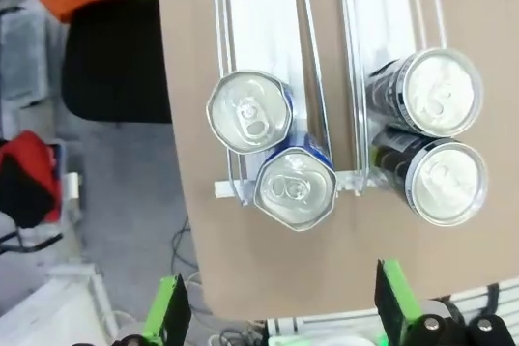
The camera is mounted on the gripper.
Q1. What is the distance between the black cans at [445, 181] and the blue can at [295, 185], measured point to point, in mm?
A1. Approximately 95mm.

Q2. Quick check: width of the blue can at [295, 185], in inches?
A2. Somewhere near 2.0in.

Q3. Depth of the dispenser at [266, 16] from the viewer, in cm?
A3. The depth is 32.3cm.

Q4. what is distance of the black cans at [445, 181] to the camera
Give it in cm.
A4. Approximately 20.1cm.

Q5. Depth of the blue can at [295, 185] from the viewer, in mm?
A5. Depth: 214mm.

